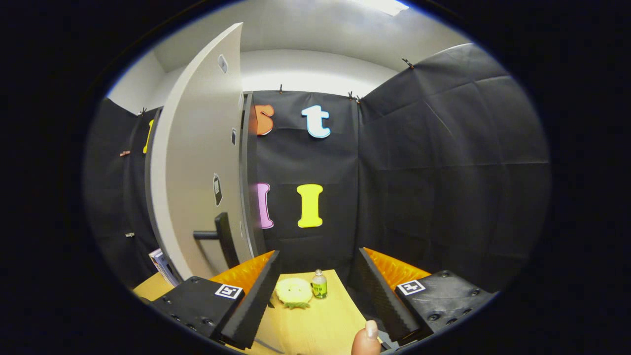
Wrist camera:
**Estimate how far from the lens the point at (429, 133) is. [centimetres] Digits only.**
52.5

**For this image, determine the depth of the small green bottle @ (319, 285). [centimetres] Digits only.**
54.3

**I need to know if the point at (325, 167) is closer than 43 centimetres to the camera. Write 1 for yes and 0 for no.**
0

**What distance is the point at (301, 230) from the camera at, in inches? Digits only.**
38.4

